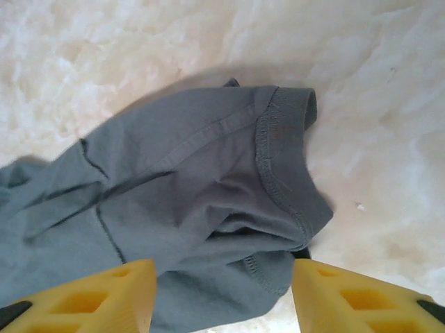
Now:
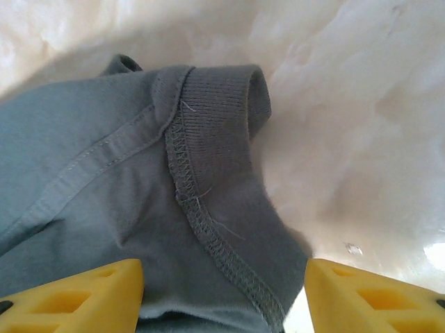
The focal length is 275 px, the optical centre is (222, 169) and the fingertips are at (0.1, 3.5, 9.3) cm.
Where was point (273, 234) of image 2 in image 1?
[310, 190]
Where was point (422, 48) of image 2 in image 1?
[406, 91]
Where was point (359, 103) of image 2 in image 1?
[369, 118]
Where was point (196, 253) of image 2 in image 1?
[262, 193]
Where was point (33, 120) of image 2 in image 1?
[175, 108]
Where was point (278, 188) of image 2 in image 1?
[316, 164]
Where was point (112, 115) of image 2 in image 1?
[229, 107]
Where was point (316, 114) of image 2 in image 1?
[343, 122]
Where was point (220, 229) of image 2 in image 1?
[278, 183]
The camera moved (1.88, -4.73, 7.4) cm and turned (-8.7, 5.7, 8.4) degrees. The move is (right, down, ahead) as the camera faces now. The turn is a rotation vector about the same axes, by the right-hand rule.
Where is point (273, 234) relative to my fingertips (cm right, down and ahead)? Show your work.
Same point in image 1: (310, 190)
Lens distortion: small
With the camera's turn undone = (310, 190) rotated by (8.7, -5.7, -8.4) degrees = (280, 137)
Shift in y = 137 - 234 = -97 px
Pixels from centre = 137 - 169 = -32 px
Depth = (focal length · move down - pixels from centre · move ahead) / shift = (275 · (-4.73) - (-32) · 7.4) / (-97) = (-1300.75 - (-236.8)) / (-97) = -1063.95 / (-97) = 11.0 cm
Right of the camera = (x - centre x) · depth / focal length = (273 - 222) · 11.0 / 275 = 2.0 cm
Down from the camera = (y - centre y) · depth / focal length = (234 - 169) · 11.0 / 275 = 2.6 cm
From the fingertips = (right, down, depth) - fingertips = (2.0, 2.6, 11.0) - (0.1, 3.5, 9.3) = (1.9, -0.9, 1.7) cm
Would the fingertips close on that exact spot? no
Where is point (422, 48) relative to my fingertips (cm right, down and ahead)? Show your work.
Same point in image 1: (406, 91)
Lens distortion: small
With the camera's turn undone = (406, 91) rotated by (8.7, -5.7, -8.4) degrees = (363, 25)
Shift in x = 363 - 422 = -59 px
Pixels from centre = 363 - 222 = 141 px
Depth = (focal length · move right - pixels from centre · move ahead) / shift = (275 · 1.88 - 141 · 7.4) / (-59) = (517 - 1043.4) / (-59) = -526.4 / (-59) = 8.9 cm
Right of the camera = (x - centre x) · depth / focal length = (422 - 222) · 8.9 / 275 = 6.5 cm
Down from the camera = (y - centre y) · depth / focal length = (48 - 169) · 8.9 / 275 = -3.9 cm
From the fingertips = (right, down, depth) - fingertips = (6.5, -3.9, 8.9) - (0.1, 3.5, 9.3) = (6.4, -7.4, -0.4) cm
Would the fingertips close on that exact spot? no
